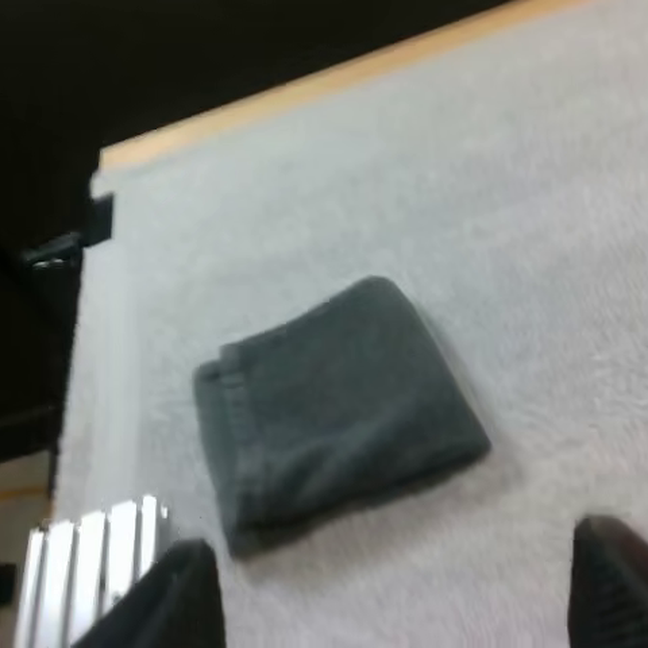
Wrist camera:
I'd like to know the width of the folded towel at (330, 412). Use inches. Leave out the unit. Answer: 5.6
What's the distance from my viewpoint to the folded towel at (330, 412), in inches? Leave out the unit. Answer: 17.2
